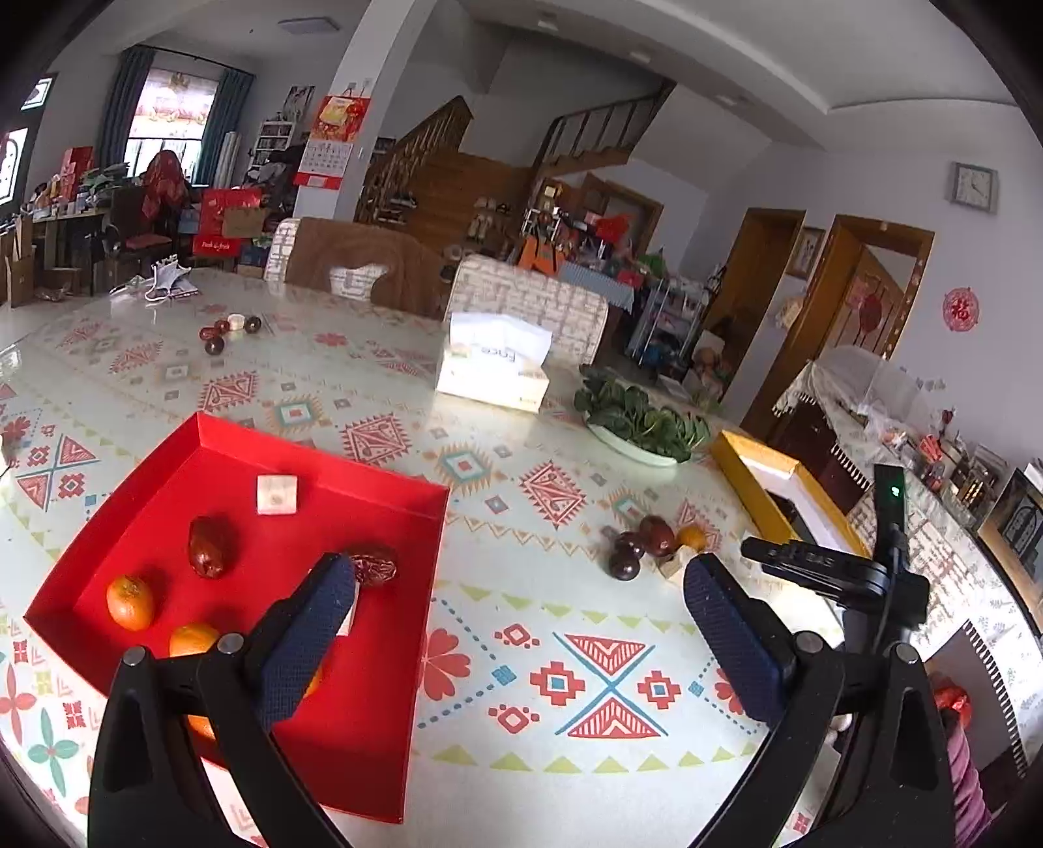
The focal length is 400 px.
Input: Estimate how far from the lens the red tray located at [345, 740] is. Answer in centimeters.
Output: 14.6 cm, roughly.
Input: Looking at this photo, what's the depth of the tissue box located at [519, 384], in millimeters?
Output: Depth: 502 mm.
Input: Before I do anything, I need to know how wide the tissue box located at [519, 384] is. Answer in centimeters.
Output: Around 6.9 cm, I'd say.
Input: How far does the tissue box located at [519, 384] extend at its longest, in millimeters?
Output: I'd say 138 mm.
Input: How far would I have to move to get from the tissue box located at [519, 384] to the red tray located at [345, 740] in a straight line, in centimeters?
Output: Straight line: 42.8 cm.
